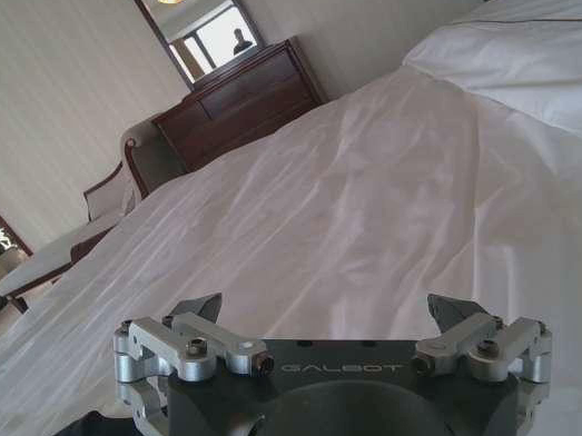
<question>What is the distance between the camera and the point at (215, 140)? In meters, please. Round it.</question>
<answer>3.2</answer>
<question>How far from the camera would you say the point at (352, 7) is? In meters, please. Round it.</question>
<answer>3.1</answer>
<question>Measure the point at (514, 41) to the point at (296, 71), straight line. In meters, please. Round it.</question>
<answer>2.3</answer>
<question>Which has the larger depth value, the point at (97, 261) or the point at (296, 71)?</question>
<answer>point at (296, 71)</answer>
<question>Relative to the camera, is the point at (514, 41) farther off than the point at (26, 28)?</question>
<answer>no</answer>
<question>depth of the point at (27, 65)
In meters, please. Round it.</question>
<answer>3.6</answer>
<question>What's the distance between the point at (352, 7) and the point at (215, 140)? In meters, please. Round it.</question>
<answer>1.4</answer>
